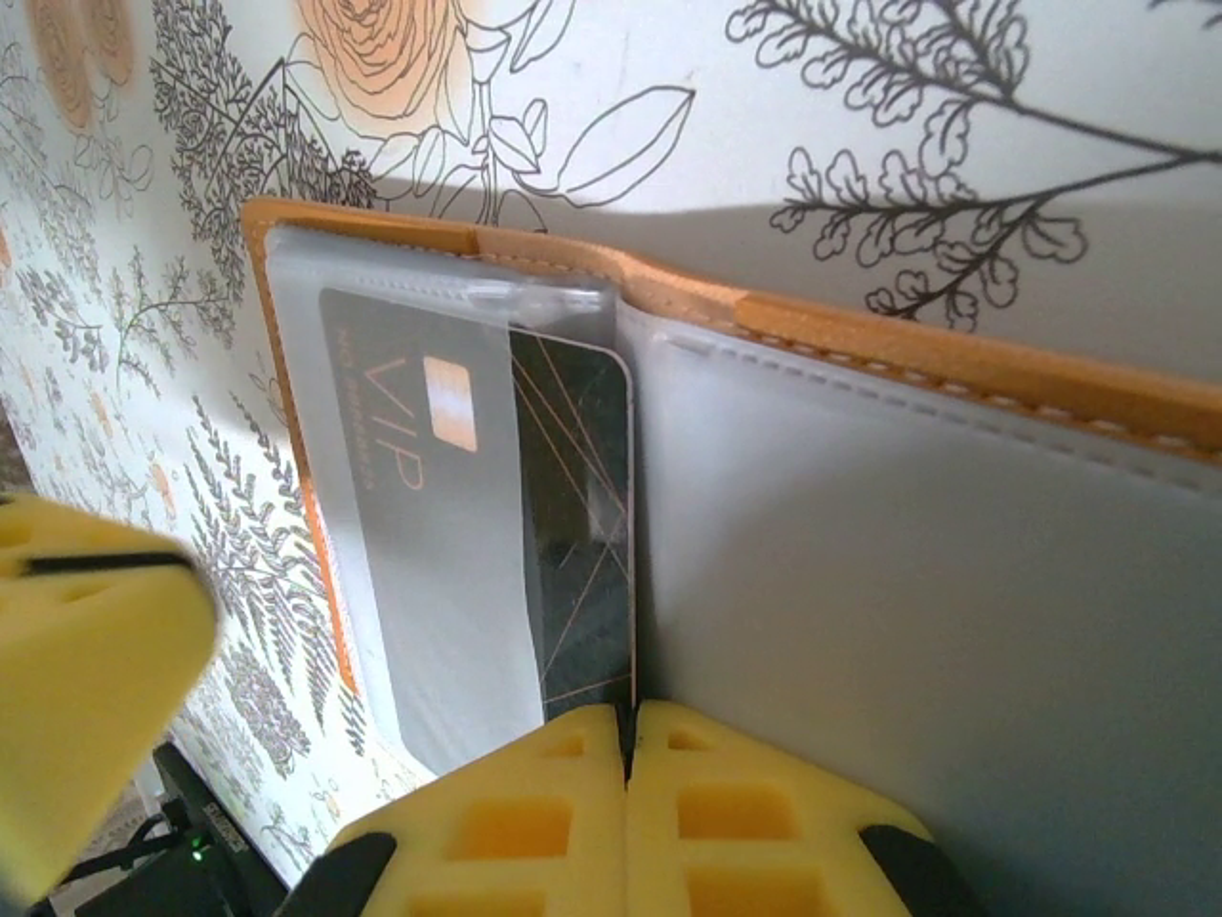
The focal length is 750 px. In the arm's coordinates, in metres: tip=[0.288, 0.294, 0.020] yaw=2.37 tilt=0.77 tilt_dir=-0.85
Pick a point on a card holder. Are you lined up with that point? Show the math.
Card holder: at (927, 554)
Spot straight below the gripper: (674, 704)
Gap right in the picture ~ 0.032 m
Gap up in the picture ~ 0.037 m
Picture right, in the arm's axes = (cos(yaw), sin(yaw)) = (cos(2.37), sin(2.37)) = (-0.717, 0.697)
Picture up, in the arm's axes = (-sin(yaw), cos(yaw)) = (-0.697, -0.717)
Move = gap right * picture right + gap up * picture up = 0.032 * (-0.717, 0.697) + 0.037 * (-0.697, -0.717) = (-0.049, -0.004) m
Goal = tip + move = (0.288, 0.294) + (-0.049, -0.004) = (0.239, 0.290) m
Length of the move = sqrt((-0.049)**2 + (-0.004)**2) = 0.049 m
Lined up (within 0.02 m)? 0.049 >= 0.02, so no
